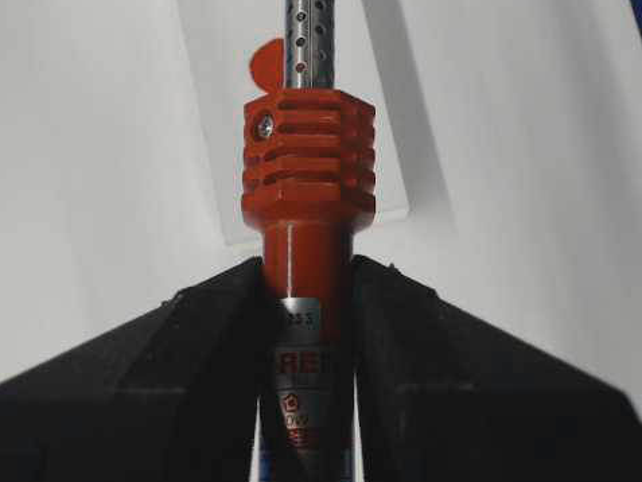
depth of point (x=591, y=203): 269 millimeters
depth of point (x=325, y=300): 147 millimeters
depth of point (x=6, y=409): 76 millimeters
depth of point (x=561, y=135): 273 millimeters
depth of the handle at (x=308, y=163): 149 millimeters
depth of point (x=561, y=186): 270 millimeters
